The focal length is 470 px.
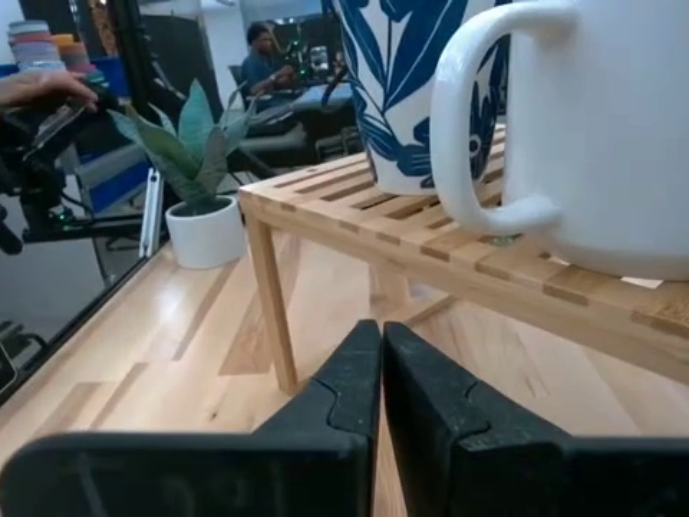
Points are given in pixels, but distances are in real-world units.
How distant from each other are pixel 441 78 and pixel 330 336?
0.359m

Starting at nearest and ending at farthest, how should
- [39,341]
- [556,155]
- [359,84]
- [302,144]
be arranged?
[556,155]
[359,84]
[39,341]
[302,144]

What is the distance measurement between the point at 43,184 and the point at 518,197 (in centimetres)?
98.5

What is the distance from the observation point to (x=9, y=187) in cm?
84.5

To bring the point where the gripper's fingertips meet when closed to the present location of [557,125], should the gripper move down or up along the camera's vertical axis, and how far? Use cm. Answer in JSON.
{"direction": "up", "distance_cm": 6.0}

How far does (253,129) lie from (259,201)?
1226 millimetres

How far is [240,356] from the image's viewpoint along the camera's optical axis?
1.485 feet

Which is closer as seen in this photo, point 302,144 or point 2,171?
point 2,171

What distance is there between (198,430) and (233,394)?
1.74 inches

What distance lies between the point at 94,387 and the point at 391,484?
0.983 ft

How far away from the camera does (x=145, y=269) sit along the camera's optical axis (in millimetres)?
710

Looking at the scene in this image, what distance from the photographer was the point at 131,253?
2.639 feet

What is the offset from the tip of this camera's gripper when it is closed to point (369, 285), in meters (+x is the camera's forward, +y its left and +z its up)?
(0.459, -0.021, -0.013)

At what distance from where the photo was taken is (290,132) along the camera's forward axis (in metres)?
1.437

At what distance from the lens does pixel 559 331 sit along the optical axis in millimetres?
160

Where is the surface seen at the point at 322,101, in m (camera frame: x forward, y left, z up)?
(1.242, 0.060, 0.420)

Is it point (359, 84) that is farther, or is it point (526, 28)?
point (359, 84)

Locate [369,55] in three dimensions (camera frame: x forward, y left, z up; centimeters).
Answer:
(23.2, -1.2, 10.1)

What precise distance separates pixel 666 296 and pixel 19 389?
0.521 metres

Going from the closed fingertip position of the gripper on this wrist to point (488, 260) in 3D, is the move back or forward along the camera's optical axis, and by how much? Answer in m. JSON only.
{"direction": "forward", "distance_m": 0.069}

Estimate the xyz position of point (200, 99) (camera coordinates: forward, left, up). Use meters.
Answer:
(0.741, 0.232, 0.254)

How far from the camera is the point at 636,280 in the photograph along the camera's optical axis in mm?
152

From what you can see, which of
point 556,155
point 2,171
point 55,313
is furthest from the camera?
point 2,171

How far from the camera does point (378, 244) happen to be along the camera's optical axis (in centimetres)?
22.2

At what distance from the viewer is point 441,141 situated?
0.138 meters

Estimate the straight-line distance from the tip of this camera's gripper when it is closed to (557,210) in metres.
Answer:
0.081
